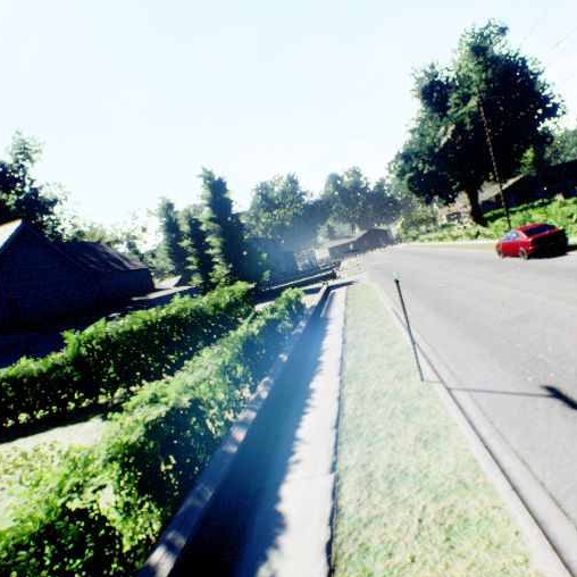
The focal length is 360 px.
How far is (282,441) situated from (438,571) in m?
3.76

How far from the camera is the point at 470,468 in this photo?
445 centimetres

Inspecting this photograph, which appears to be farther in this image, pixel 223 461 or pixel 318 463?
pixel 318 463

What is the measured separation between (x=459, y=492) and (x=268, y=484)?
2.74 m

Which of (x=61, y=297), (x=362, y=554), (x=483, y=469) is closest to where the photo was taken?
(x=362, y=554)

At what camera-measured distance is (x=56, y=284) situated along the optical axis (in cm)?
2937

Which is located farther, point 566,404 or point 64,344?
point 64,344

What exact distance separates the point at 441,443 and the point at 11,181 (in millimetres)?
51591

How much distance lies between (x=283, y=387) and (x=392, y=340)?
401 centimetres

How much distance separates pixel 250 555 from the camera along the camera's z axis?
166 inches

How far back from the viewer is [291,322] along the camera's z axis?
14852 mm

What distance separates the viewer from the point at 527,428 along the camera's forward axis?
5028 mm

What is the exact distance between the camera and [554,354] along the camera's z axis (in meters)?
6.96

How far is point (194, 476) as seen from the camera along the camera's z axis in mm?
5840

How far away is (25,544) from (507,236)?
74.7 ft

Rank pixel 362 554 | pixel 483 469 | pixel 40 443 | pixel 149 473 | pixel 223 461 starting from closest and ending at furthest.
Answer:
pixel 362 554 → pixel 483 469 → pixel 149 473 → pixel 223 461 → pixel 40 443

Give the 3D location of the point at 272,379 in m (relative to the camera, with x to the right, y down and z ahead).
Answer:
(-0.34, 2.06, 8.19)

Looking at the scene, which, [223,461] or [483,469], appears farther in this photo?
[223,461]

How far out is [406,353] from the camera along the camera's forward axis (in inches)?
368

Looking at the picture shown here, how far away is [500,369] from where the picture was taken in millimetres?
7080

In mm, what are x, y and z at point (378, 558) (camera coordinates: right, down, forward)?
(926, 2734, 3618)

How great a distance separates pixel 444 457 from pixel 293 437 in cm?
281

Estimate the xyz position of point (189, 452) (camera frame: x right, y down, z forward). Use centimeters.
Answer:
(-145, 243, 548)
